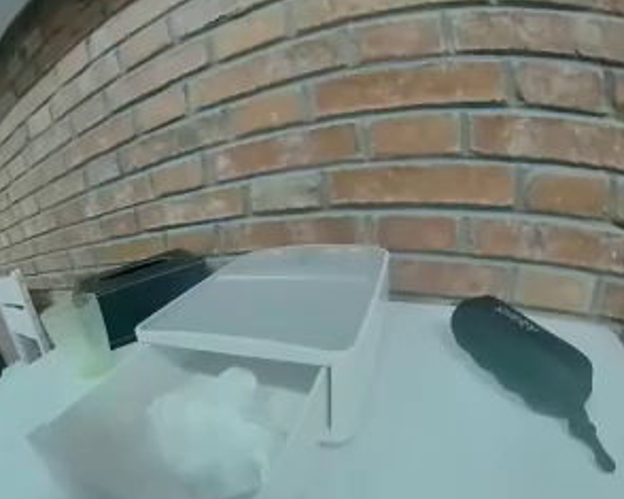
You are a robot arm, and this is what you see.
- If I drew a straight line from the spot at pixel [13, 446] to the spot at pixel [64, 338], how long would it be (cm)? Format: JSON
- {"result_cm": 14.9}
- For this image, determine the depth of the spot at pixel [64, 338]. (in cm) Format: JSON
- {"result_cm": 29.8}
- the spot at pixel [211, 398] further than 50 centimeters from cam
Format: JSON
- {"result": false}
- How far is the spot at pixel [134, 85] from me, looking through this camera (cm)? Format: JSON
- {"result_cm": 50.2}
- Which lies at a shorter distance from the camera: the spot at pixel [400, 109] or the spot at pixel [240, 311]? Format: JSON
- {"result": "spot at pixel [240, 311]"}
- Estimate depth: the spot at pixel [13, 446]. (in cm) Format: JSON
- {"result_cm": 17.8}
